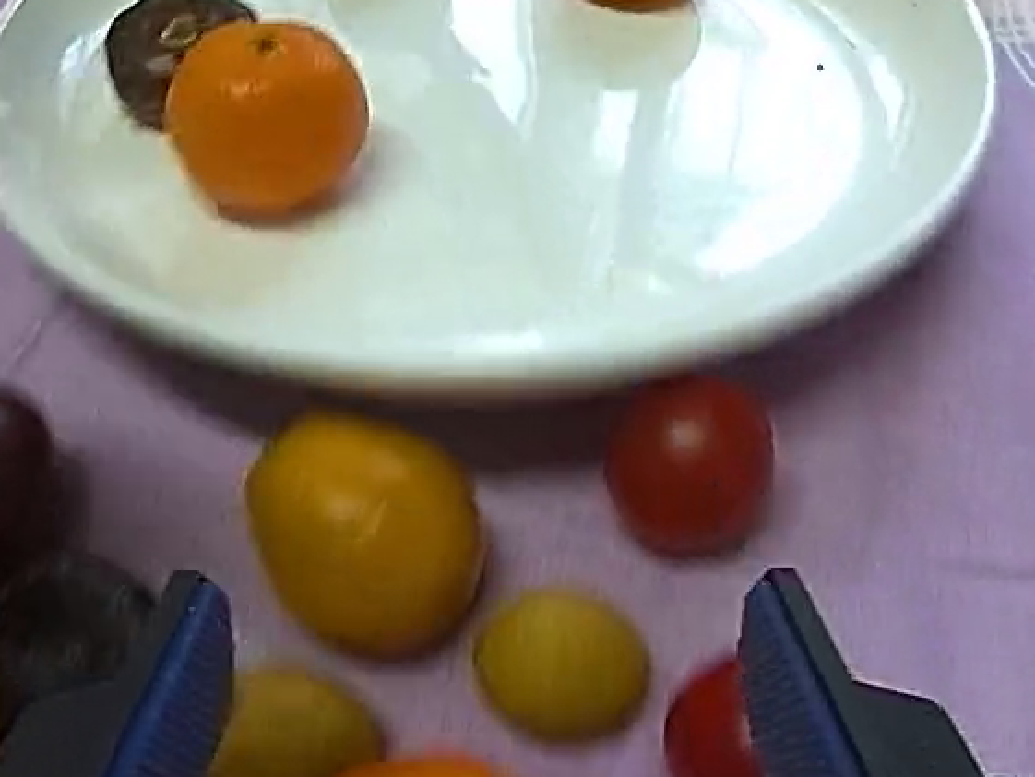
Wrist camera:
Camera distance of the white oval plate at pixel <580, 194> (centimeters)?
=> 26.6 cm
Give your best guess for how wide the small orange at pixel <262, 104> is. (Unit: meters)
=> 0.044 m
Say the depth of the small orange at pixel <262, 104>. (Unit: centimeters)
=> 24.1 cm
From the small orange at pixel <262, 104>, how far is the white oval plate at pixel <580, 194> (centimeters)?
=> 7.7 cm
